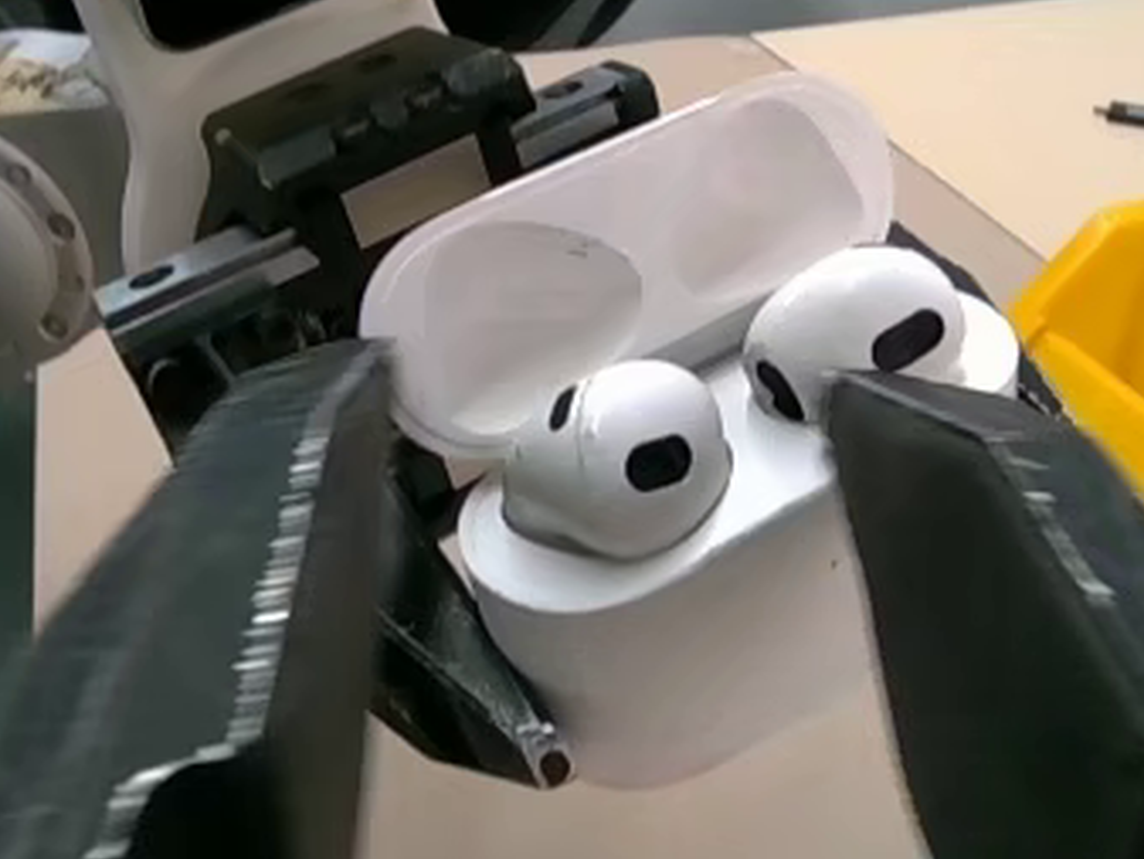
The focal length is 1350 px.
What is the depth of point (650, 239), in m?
0.121
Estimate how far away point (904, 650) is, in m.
0.084
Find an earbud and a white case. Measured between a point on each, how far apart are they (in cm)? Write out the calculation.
Earbud: at (612, 473), depth ≈ 10.7 cm
White case: at (643, 246), depth ≈ 12.1 cm
Offset across the image ≈ 1.9 cm
Depth offset = 12.1 - 10.7 = 1.4 cm
Total distance = sqrt(offset across the image^2 + depth offset^2) = sqrt(1.9^2 + 1.4^2) = 2.4 cm
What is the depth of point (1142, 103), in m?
0.669
